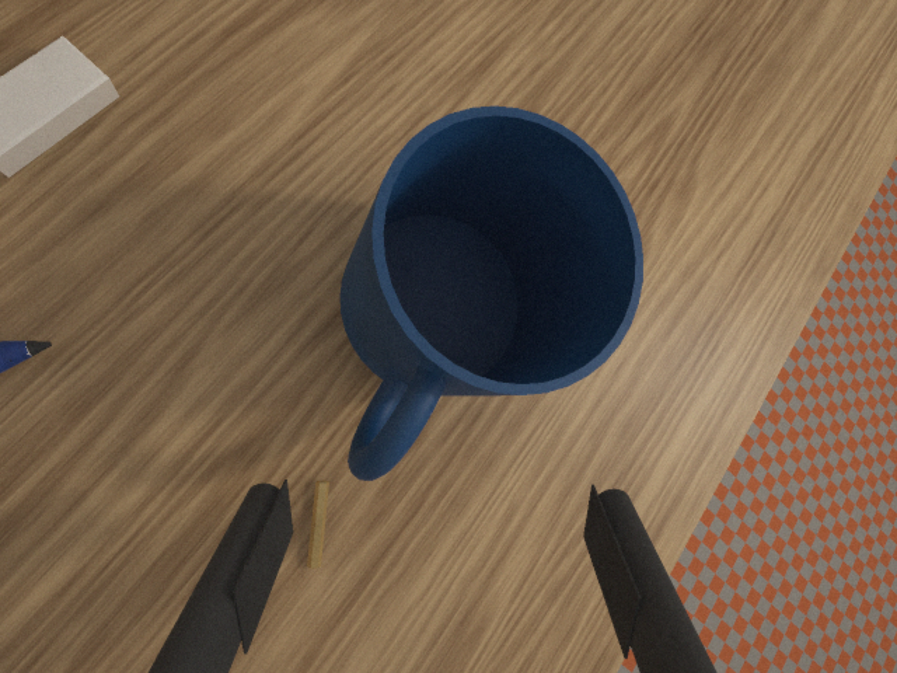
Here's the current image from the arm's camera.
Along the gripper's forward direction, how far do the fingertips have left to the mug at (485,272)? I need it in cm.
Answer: I'd say 10.4 cm.
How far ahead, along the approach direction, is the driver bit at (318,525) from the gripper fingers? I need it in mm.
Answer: 33 mm.
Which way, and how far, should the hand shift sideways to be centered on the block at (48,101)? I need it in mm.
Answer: 138 mm to the left, more or less.
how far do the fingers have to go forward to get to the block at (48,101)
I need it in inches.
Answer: Something like 2.9 in.
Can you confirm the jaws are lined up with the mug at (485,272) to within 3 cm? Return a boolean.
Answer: false
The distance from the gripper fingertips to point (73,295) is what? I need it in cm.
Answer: approx 15.4 cm
